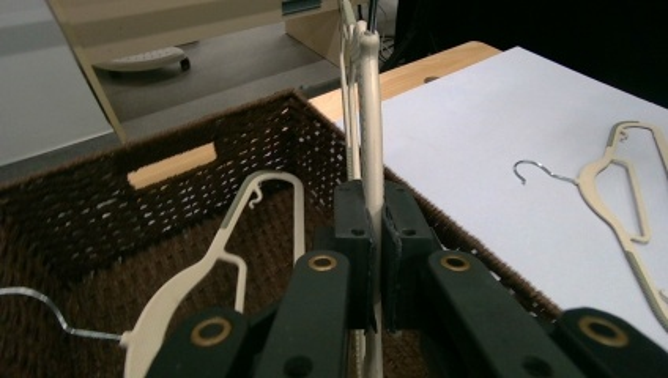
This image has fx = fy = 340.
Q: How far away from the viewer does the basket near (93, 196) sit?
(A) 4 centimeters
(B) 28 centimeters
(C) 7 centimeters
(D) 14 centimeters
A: B
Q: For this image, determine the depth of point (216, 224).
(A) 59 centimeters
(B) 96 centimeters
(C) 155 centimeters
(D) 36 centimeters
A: D
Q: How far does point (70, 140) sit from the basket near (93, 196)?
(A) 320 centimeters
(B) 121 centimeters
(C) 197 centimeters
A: B
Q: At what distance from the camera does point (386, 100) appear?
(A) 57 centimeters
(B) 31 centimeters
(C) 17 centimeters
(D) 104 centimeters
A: A
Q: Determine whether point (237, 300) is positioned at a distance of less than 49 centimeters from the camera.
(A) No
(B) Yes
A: B
